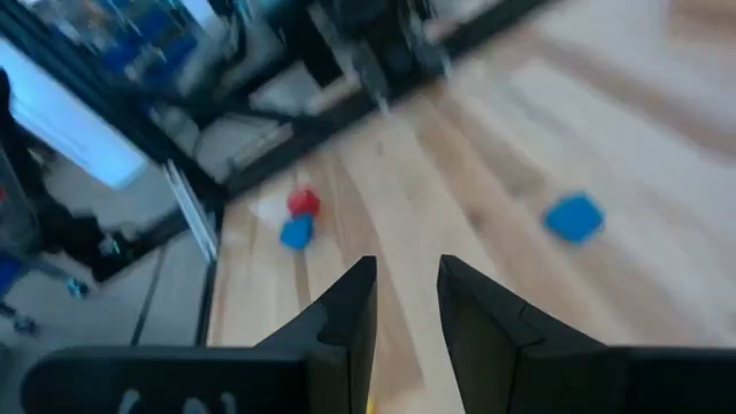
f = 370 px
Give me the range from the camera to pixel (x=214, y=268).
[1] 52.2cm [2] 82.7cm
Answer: [1] 52.2cm
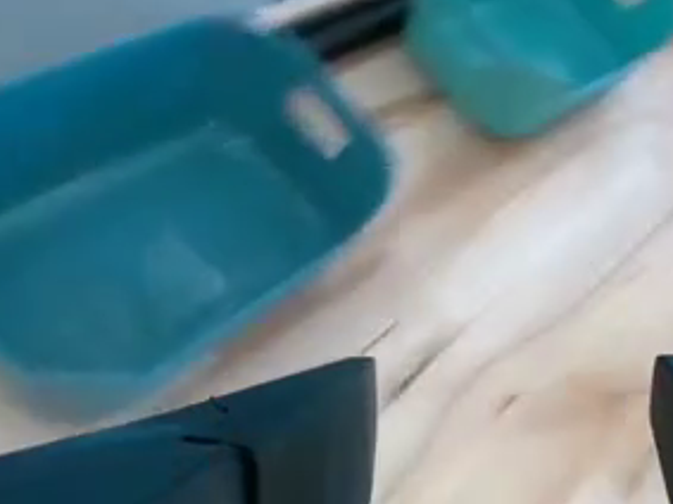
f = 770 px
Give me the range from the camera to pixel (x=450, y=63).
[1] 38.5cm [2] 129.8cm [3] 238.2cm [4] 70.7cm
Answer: [1] 38.5cm
